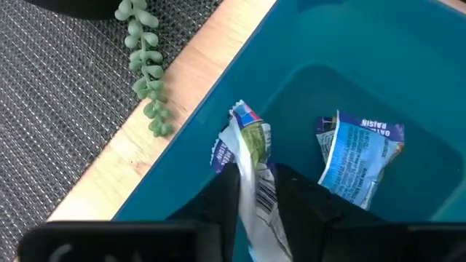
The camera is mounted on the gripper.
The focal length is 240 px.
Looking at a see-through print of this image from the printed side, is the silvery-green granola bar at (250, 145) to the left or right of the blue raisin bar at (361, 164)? left
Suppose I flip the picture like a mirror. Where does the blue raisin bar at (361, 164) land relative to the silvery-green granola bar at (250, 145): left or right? left
